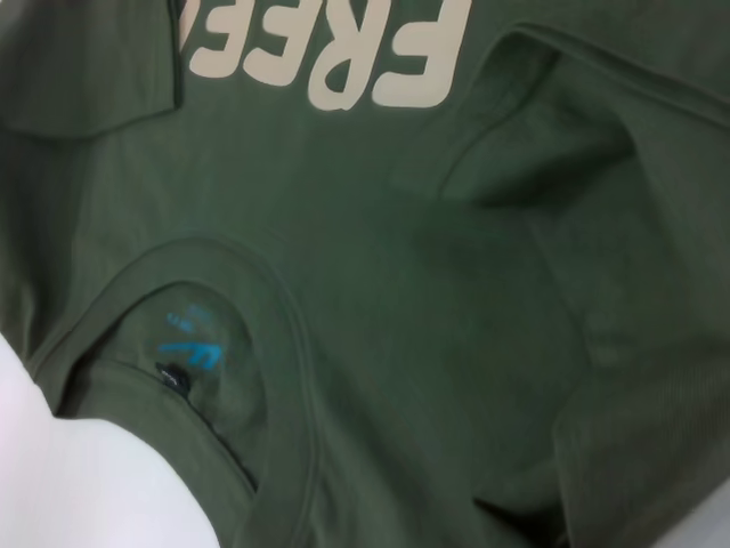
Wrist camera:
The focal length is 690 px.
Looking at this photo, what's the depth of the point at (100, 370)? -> 13.3 inches
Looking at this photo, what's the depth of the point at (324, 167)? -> 10.8 inches
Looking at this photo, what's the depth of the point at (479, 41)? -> 9.6 inches
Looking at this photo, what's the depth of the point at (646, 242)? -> 7.8 inches
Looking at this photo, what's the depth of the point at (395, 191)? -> 10.0 inches
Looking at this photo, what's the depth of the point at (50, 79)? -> 15.5 inches
